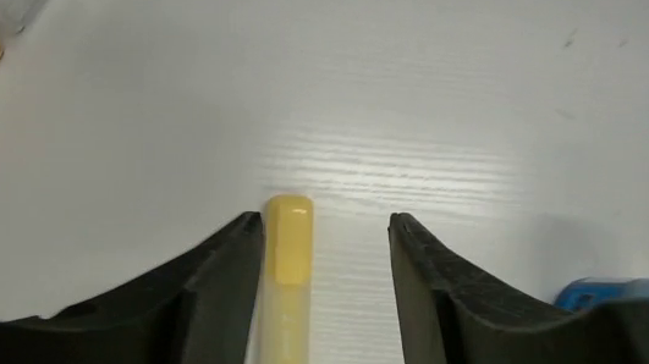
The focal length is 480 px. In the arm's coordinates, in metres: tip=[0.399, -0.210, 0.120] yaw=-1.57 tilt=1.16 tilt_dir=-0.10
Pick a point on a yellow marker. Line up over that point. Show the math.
Yellow marker: at (287, 211)
Where the gripper would land: (287, 248)
Offset right in the picture ≈ 0.000 m
Offset up in the picture ≈ 0.019 m
Picture right, in the arm's axes = (cos(yaw), sin(yaw)) = (cos(-1.57), sin(-1.57)) = (0.001, -1.000)
Picture up, in the arm's axes = (-sin(yaw), cos(yaw)) = (1.000, 0.001)
Move = offset right × picture right + offset up × picture up = 0.000 × (0.001, -1.000) + 0.019 × (1.000, 0.001) = (0.019, 0.000) m
Target = tip + move = (0.399, -0.210) + (0.019, 0.000) = (0.418, -0.210) m
Distance to move = √(0.019² + 0.000²) = 0.019 m
Lined up before the move (within 0.02 m)? 0.019 < 0.02, so yes
